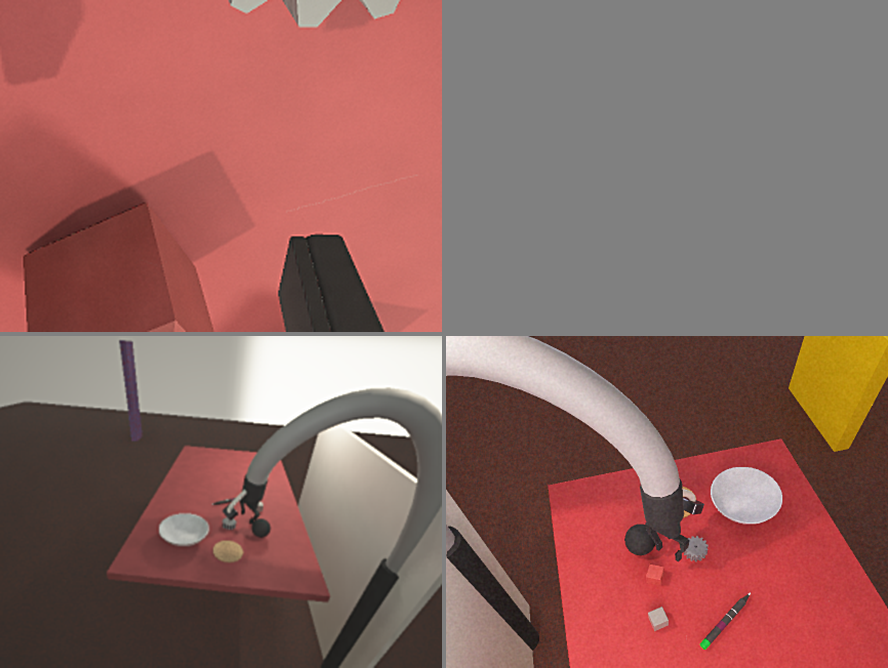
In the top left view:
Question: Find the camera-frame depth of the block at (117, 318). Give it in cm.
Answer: ~12.3 centimetres

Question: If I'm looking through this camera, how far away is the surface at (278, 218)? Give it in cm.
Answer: ~15.6 centimetres

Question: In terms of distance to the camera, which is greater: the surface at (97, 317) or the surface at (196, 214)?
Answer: the surface at (196, 214)

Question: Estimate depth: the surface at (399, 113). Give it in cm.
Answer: ~13.9 centimetres

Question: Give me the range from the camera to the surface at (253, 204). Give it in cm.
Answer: ~14.9 centimetres

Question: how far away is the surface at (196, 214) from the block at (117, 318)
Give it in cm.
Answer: ~3.3 centimetres

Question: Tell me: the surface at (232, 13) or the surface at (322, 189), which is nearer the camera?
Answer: the surface at (232, 13)

